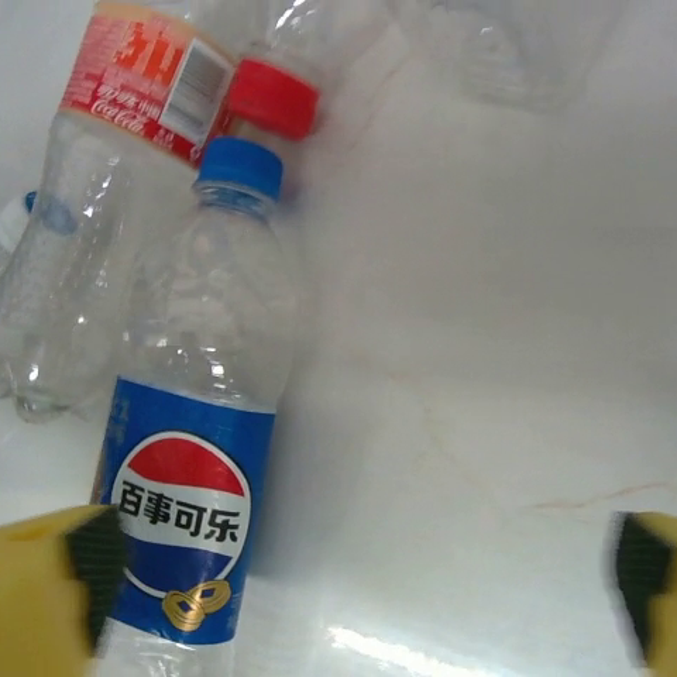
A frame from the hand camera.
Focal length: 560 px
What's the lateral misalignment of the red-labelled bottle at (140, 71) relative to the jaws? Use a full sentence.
The sideways correction needed to align the end effector with the red-labelled bottle at (140, 71) is 3.2 inches left.
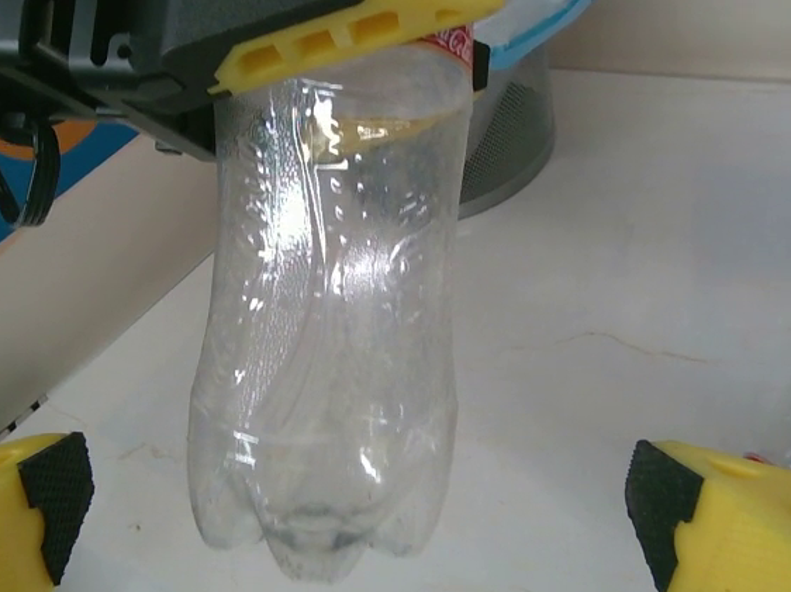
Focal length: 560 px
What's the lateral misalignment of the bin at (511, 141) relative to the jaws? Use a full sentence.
The sideways correction needed to align the end effector with the bin at (511, 141) is 5.4 inches right.
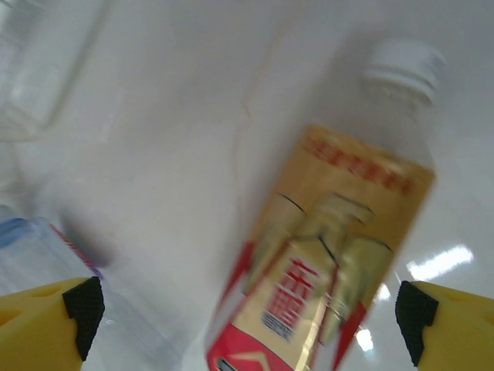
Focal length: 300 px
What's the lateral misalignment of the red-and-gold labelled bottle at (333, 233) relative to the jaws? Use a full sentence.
The sideways correction needed to align the end effector with the red-and-gold labelled bottle at (333, 233) is 1.5 inches right.
